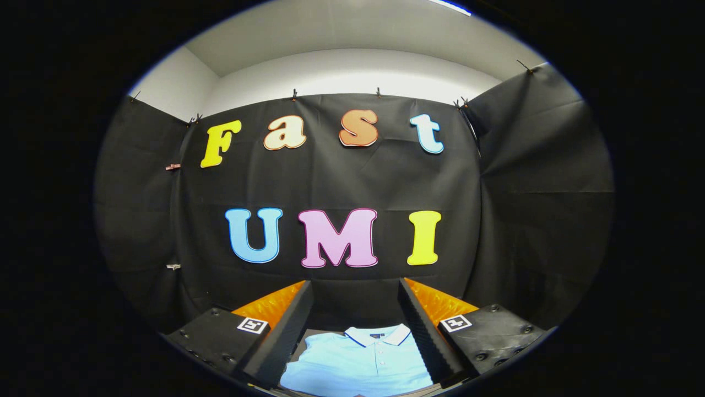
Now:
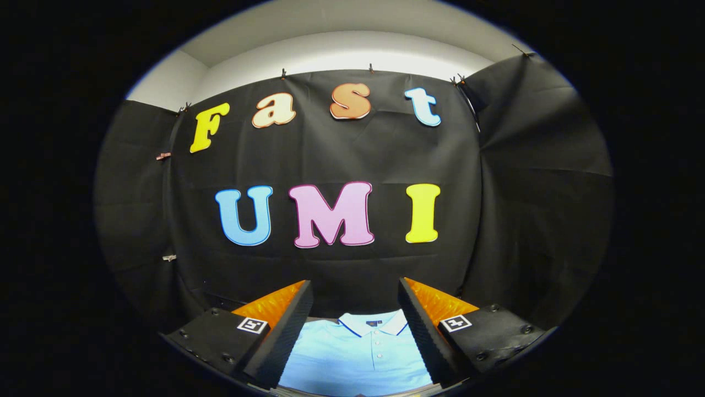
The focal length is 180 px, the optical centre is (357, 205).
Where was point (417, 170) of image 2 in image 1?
[420, 197]
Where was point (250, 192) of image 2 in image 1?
[260, 213]
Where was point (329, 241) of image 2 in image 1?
[335, 263]
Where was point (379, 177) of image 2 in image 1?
[384, 204]
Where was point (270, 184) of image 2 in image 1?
[280, 207]
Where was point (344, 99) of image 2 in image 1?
[353, 126]
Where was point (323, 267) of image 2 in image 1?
[329, 286]
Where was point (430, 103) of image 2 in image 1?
[434, 130]
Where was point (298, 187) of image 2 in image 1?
[307, 211]
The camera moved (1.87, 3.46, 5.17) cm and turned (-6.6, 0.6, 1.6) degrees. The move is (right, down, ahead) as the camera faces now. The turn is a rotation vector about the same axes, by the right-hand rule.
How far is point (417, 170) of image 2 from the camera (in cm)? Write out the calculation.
Match in image 1: (420, 197)
Lens distortion: too large to triangulate
Depth by eye ≈ 79.3 cm
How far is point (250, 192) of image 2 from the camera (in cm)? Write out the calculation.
Match in image 1: (260, 213)
Lens distortion: too large to triangulate
Depth by eye ≈ 74.6 cm
